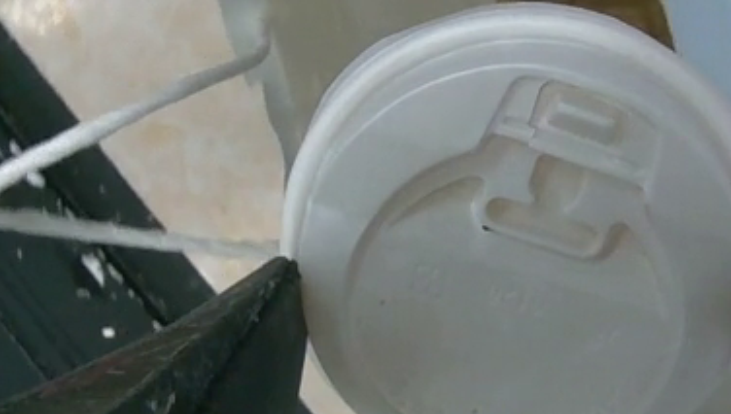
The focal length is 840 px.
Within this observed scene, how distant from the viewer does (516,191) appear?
13.8 centimetres

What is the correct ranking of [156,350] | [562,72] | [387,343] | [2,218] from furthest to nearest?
1. [2,218]
2. [387,343]
3. [562,72]
4. [156,350]

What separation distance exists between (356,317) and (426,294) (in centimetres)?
1.3

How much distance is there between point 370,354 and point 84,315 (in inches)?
15.37

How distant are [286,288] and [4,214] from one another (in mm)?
408

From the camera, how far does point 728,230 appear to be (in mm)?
131

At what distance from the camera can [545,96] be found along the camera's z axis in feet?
0.433

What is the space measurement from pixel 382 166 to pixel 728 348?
6.7 centimetres

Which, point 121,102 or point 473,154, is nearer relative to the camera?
point 473,154

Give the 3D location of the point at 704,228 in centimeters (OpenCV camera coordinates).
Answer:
(5.6, 0.4, 13.2)

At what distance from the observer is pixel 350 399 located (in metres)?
0.156

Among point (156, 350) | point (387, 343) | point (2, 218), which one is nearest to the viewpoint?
point (156, 350)

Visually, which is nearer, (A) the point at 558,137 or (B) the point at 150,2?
(A) the point at 558,137

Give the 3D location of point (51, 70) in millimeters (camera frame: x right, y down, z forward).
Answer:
(-171, -78, 515)

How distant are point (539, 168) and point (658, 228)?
0.022 m

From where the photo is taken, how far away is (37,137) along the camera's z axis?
517 millimetres

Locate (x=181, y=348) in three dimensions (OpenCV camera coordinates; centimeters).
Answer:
(-2.1, 1.6, 10.6)

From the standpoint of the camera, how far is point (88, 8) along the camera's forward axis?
0.514m

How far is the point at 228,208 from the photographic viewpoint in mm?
508

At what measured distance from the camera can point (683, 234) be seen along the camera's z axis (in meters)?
0.133

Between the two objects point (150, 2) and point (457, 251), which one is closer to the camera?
point (457, 251)

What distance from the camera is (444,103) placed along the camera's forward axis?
135 millimetres
